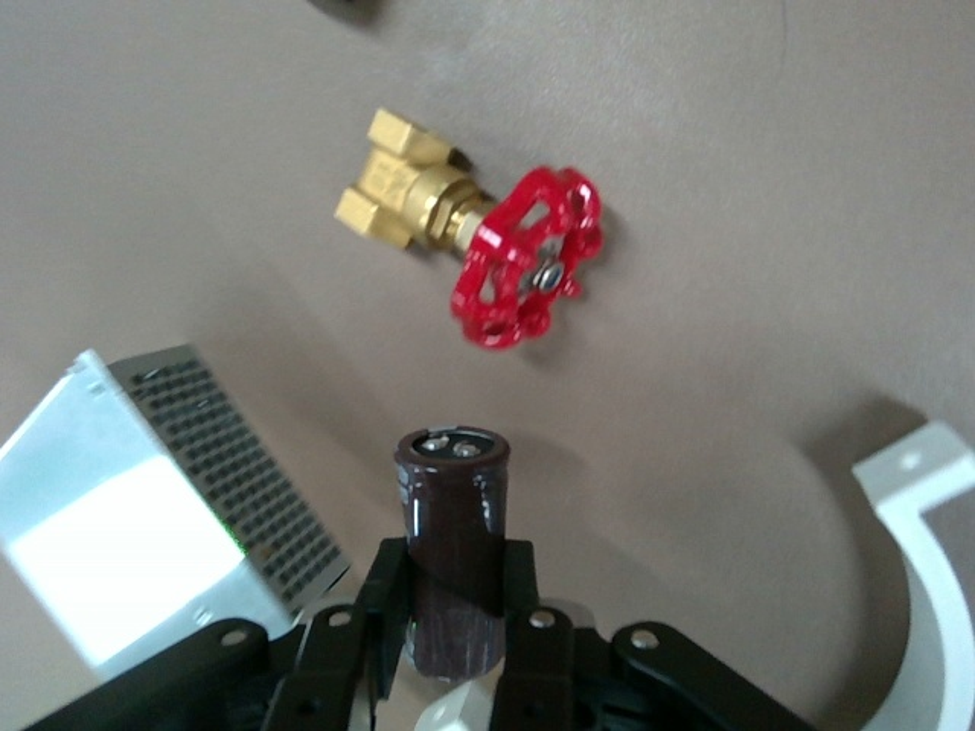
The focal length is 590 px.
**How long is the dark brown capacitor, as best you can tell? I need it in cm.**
6.7cm.

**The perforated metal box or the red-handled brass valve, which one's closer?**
The red-handled brass valve.

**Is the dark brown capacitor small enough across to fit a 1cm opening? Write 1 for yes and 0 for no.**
0

